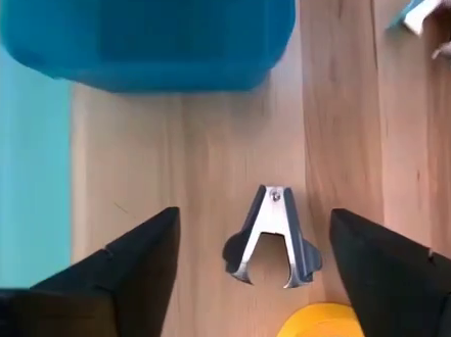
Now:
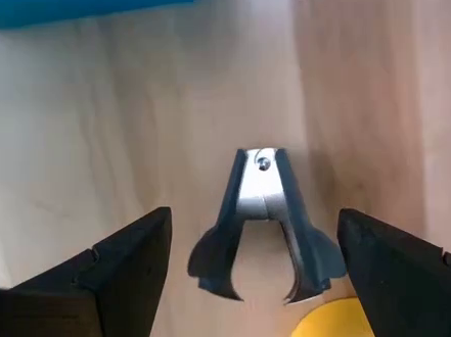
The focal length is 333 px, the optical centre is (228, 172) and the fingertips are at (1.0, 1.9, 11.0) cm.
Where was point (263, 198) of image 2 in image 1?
[273, 218]
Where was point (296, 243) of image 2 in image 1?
[292, 249]
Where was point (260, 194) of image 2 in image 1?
[271, 216]
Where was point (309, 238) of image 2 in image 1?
[301, 246]
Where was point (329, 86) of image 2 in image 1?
[324, 153]
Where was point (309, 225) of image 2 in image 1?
[301, 237]
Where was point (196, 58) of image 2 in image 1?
[240, 126]
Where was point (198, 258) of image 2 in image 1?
[229, 249]
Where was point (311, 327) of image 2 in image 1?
[300, 318]
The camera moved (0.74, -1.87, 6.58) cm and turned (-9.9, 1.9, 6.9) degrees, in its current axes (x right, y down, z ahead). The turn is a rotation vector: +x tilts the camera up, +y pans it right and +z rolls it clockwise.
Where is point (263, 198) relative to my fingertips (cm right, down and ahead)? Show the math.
Same point in image 1: (273, 218)
Lens distortion: small
With the camera's turn undone = (273, 218) rotated by (9.9, -1.9, -6.9) degrees = (263, 155)
Shift in y = 155 - 198 = -43 px
Pixels from centre = 155 - 172 = -17 px
Depth = (focal length * move down - pixels from centre * move ahead) / shift = (333 * (-1.87) - (-17) * 6.58) / (-43) = (-622.71 - (-111.86)) / (-43) = -510.85 / (-43) = 11.9 cm
Right of the camera = (x - centre x) * depth / focal length = (263 - 228) * 11.9 / 333 = 1.3 cm
Down from the camera = (y - centre y) * depth / focal length = (198 - 172) * 11.9 / 333 = 0.9 cm
Offset = (right, down, depth) - fingertips = (1.3, 0.9, 11.9) - (1.0, 1.9, 11.0) = (0.3, -1.0, 0.9) cm
If I closed now, would that point be between the fingertips? maybe
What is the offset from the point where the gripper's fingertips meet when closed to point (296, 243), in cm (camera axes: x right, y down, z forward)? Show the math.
Same point in image 1: (292, 249)
Lens distortion: small
With the camera's turn undone = (292, 249) rotated by (9.9, -1.9, -6.9) degrees = (284, 183)
Shift in y = 183 - 243 = -60 px
Pixels from centre = 183 - 172 = 11 px
Depth = (focal length * move down - pixels from centre * move ahead) / shift = (333 * (-1.87) - 11 * 6.58) / (-60) = (-622.71 - 72.38) / (-60) = -695.09 / (-60) = 11.6 cm
Right of the camera = (x - centre x) * depth / focal length = (296 - 228) * 11.6 / 333 = 2.4 cm
Down from the camera = (y - centre y) * depth / focal length = (243 - 172) * 11.6 / 333 = 2.5 cm
Offset = (right, down, depth) - fingertips = (2.4, 2.5, 11.6) - (1.0, 1.9, 11.0) = (1.4, 0.6, 0.6) cm
If I closed now, would that point be between the fingertips? yes
